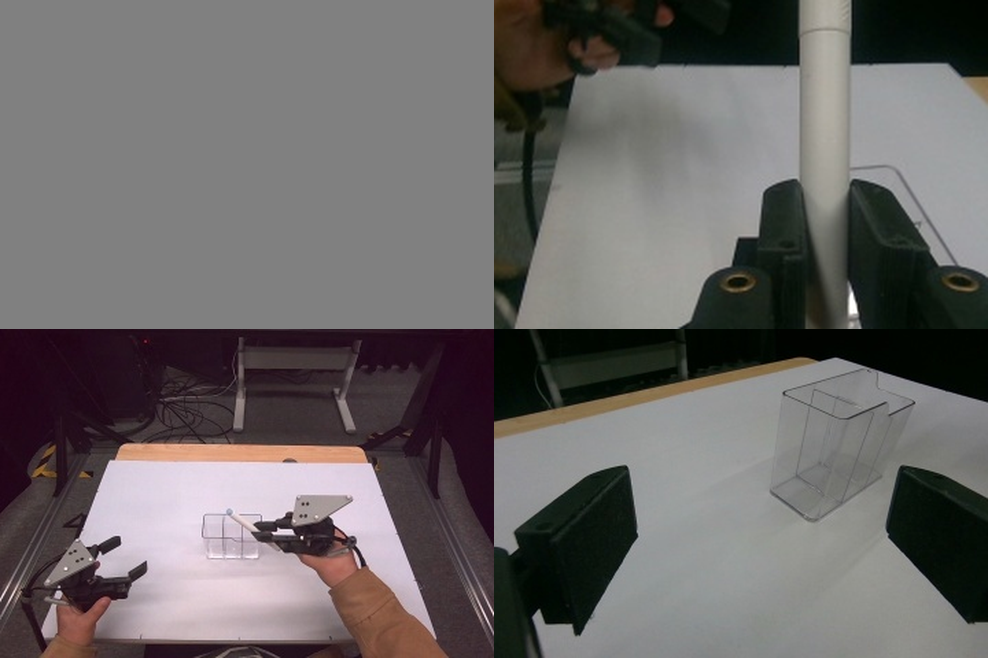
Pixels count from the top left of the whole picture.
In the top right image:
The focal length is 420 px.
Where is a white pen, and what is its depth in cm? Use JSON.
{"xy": [825, 114], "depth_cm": 9.9}
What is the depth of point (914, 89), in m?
0.551
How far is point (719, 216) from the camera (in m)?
0.351
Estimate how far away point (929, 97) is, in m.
0.542
